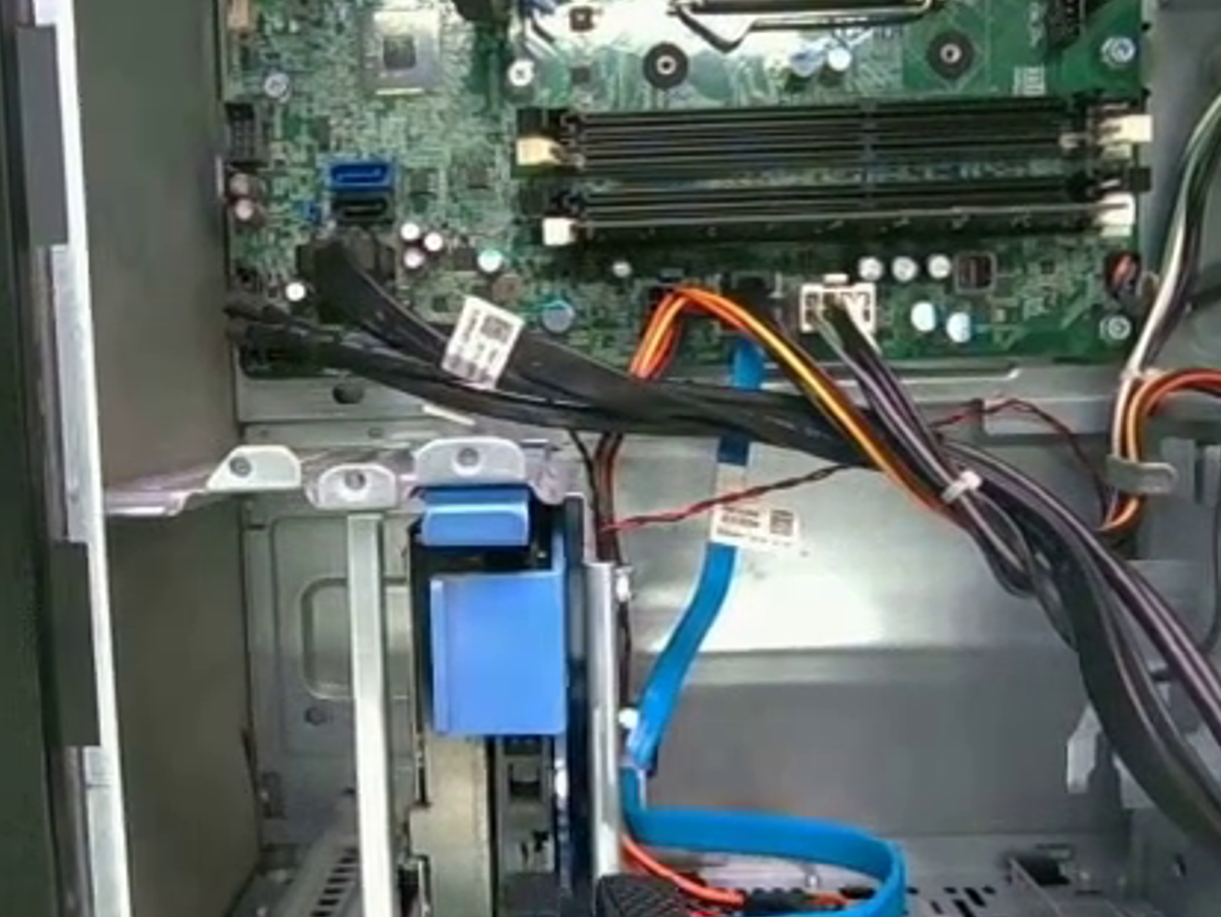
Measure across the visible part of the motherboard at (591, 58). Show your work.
Actual size ≈ 24.5 cm
Edges: (225, 58), (1142, 58)
Size in pixels = 1142 − 225 = 917 px
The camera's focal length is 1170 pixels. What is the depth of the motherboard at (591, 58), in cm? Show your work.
Distance from the camera = focal length × actual size ÷ size in pixels = 1170 × 24.5 ÷ 917 = 31.3 cm
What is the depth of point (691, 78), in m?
0.314
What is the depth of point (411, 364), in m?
0.266
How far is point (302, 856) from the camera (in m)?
0.343
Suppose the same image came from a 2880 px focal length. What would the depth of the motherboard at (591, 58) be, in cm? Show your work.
Distance from the camera = focal length × actual size ÷ size in pixels = 2880 × 24.5 ÷ 917 = 76.9 cm
